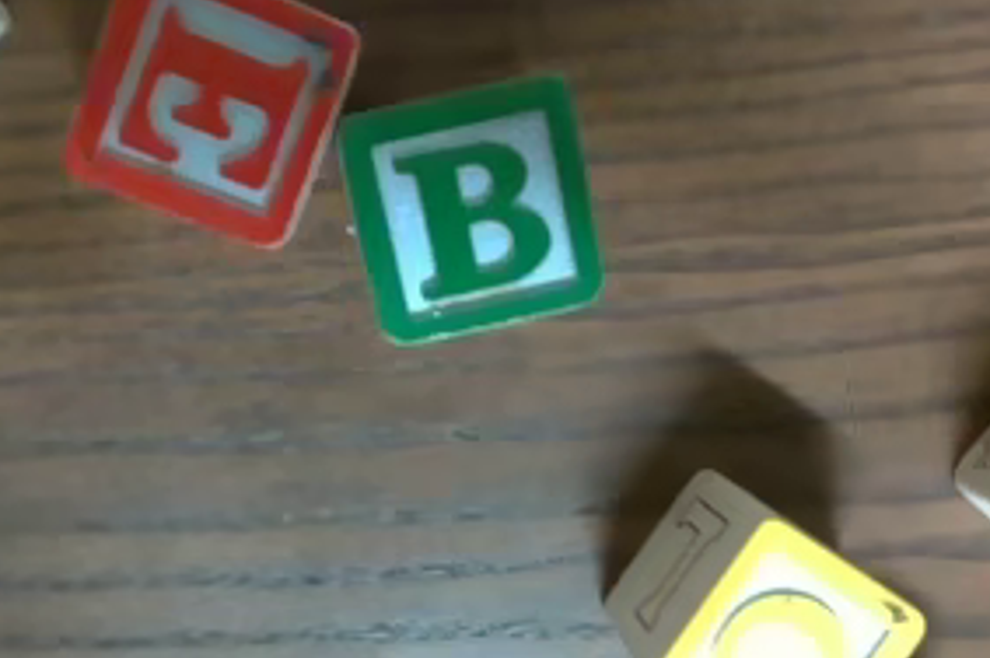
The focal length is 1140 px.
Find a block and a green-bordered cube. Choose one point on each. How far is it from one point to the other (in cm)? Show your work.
Block: pixel (222, 78), depth: about 14.1 cm
Green-bordered cube: pixel (460, 166), depth: about 14.4 cm
Gap across the image: about 3.1 cm
Depth gap = 14.4 - 14.1 = 0.3 cm
Total distance = sqrt(gap across the image^2 + depth gap^2) = sqrt(3.1^2 + 0.3^2) = 3.1 cm
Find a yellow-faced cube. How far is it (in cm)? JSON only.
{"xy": [771, 642], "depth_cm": 15.8}
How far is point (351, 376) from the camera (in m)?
0.179
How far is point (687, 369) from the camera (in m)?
0.182
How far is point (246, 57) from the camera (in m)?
0.141
